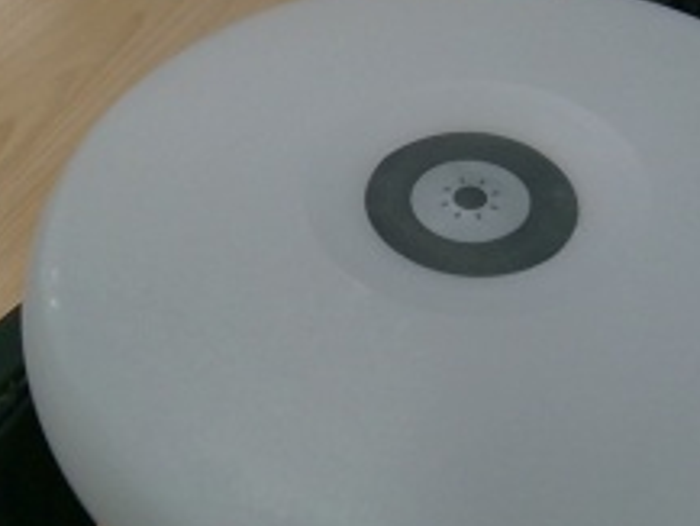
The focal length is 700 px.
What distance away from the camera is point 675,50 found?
0.268 feet

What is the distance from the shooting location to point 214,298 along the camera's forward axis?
63 mm

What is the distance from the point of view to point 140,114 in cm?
8.0

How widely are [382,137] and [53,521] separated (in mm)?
56

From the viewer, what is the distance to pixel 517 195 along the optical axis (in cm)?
6.8

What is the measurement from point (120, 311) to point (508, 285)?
0.113 ft

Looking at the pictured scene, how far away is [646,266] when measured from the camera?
0.062 metres

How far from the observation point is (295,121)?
0.077m

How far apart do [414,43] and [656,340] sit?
1.82 inches

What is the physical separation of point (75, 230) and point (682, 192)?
6.0cm

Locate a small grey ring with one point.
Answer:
[472,201]

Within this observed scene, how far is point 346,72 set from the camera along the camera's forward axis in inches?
3.23

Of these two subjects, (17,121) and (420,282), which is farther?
(17,121)

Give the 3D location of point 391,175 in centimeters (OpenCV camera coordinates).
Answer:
(0.4, -0.9, 7.1)

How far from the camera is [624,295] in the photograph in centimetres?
6.0

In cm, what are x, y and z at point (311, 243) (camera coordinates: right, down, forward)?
(-0.4, -0.2, 6.6)

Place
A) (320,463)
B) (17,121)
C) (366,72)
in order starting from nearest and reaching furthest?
(320,463), (366,72), (17,121)
